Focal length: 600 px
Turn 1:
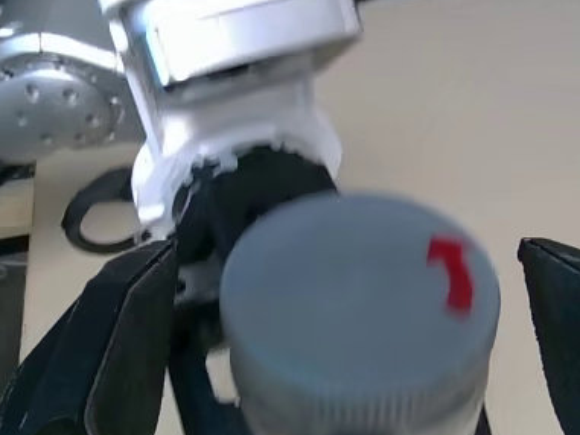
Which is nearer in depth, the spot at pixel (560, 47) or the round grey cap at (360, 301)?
the round grey cap at (360, 301)
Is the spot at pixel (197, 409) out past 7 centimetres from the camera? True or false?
true
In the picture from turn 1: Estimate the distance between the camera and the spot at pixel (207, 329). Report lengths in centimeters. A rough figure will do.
approximately 16 centimetres
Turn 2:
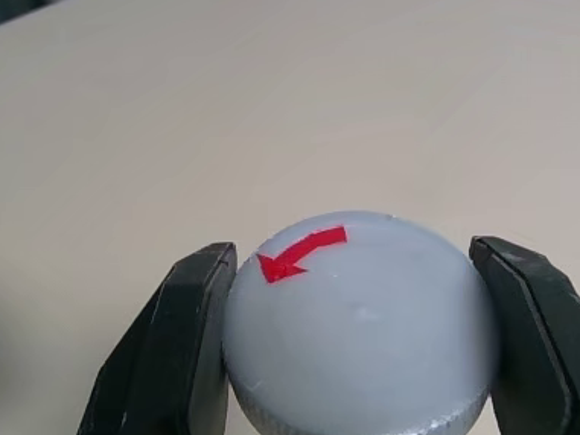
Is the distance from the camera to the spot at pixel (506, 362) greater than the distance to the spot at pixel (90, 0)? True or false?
false
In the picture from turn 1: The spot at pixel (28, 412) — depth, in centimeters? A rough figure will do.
approximately 8 centimetres
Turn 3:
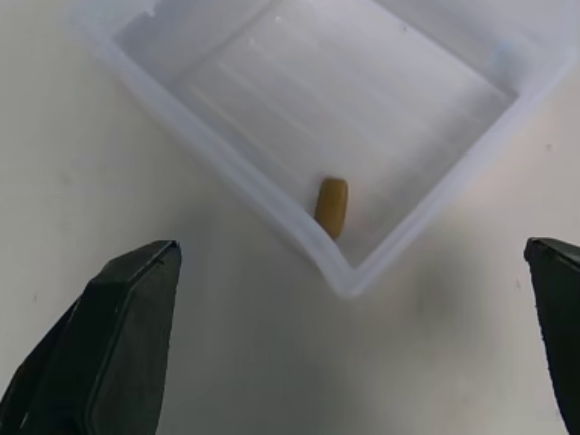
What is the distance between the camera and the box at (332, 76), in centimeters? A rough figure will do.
approximately 20 centimetres
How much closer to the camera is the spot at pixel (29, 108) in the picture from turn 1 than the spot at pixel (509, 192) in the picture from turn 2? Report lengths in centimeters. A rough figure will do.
26 centimetres
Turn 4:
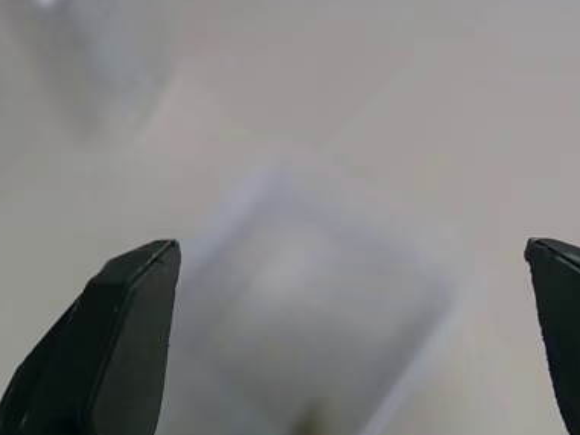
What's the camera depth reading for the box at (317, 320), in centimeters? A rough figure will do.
approximately 25 centimetres
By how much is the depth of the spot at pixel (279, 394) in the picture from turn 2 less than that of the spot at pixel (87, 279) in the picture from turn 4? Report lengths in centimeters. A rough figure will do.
20 centimetres
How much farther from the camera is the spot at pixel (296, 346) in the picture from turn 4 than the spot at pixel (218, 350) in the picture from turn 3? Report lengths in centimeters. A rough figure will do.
8 centimetres
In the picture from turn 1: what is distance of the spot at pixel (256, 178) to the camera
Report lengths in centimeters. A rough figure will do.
approximately 17 centimetres
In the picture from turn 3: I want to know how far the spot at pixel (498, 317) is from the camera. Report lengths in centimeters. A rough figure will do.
approximately 17 centimetres
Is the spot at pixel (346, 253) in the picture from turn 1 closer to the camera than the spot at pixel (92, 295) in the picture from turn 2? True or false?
true
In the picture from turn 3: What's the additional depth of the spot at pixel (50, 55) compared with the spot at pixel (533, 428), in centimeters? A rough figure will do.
approximately 6 centimetres
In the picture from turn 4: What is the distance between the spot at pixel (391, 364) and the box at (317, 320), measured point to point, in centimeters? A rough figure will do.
approximately 4 centimetres
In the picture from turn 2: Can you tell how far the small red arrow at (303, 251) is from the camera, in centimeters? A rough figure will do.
approximately 12 centimetres
